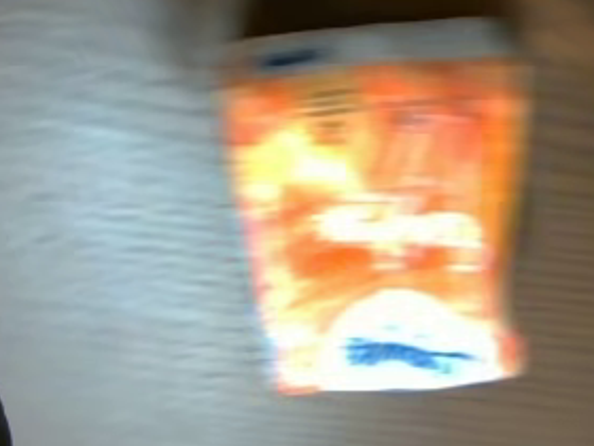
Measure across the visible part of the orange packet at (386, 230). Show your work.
True size ≈ 7.4 cm
Endpoints: (370, 26), (399, 390)
Apparent size = √((399 − 370)² + (390 − 26)²) = 365 px
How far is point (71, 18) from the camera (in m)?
0.13
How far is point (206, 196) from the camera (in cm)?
15.3
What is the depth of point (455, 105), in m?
0.12
